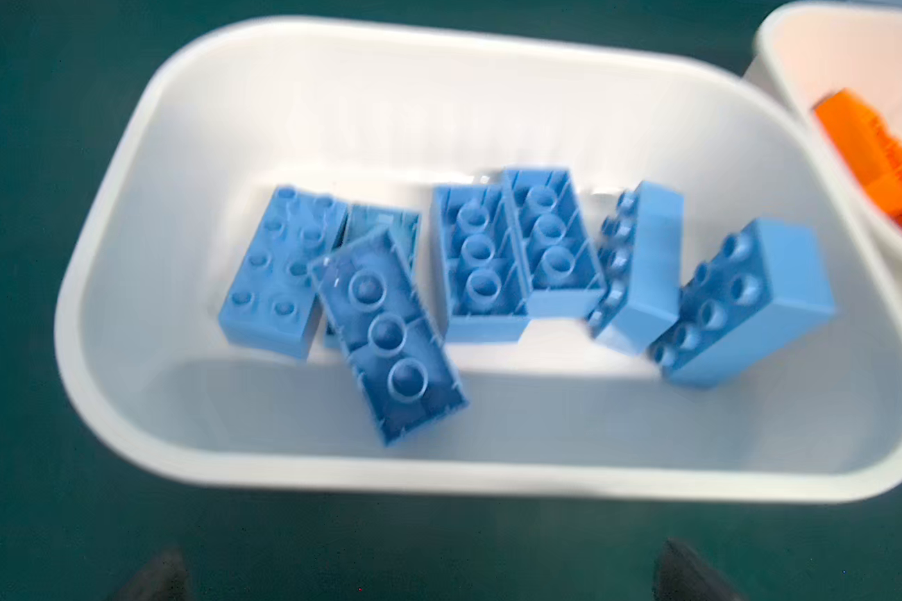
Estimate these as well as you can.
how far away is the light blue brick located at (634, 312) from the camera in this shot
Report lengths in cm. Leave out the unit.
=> 16.9
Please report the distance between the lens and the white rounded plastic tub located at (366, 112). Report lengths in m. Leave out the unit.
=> 0.204
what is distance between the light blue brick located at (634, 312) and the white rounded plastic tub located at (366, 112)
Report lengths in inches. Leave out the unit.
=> 5.3
